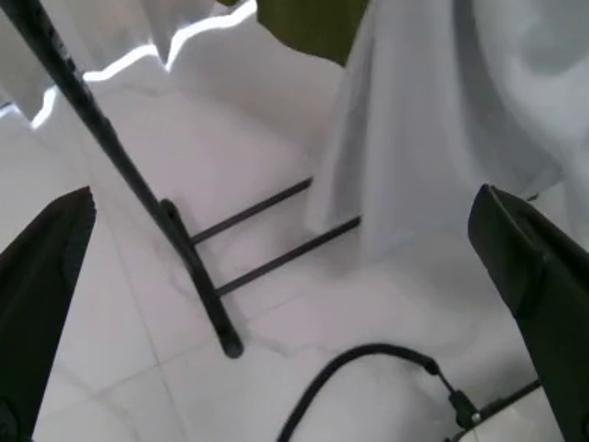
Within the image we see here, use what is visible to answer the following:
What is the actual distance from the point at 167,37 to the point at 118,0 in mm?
175

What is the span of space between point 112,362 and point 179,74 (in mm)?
817

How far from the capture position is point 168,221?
846 millimetres

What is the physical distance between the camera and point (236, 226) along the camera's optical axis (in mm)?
1139

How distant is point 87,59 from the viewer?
4.415 feet

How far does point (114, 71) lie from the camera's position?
1.41 m

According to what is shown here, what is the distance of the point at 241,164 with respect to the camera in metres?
1.22

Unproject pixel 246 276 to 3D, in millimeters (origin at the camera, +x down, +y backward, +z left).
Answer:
(122, -1080, 108)

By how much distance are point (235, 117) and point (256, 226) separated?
1.093 ft

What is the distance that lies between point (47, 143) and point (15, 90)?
16.0cm

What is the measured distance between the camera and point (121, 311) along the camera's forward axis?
3.470ft

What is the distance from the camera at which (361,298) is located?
104.7cm

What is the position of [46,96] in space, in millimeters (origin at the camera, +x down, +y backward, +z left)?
(-365, -1355, 723)

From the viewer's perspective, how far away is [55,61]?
1.588ft

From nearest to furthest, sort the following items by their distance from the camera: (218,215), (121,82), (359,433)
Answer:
(359,433), (218,215), (121,82)

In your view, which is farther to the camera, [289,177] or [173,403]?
[289,177]

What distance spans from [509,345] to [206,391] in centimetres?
59.2

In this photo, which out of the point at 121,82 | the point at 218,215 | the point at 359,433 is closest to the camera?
the point at 359,433

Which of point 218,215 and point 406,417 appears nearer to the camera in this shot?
point 406,417

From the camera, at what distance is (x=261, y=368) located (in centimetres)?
98.9

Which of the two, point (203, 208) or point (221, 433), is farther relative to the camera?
point (203, 208)

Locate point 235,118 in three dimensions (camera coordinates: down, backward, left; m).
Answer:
(-0.271, -1.291, 0.157)

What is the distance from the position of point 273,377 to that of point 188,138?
2.122ft
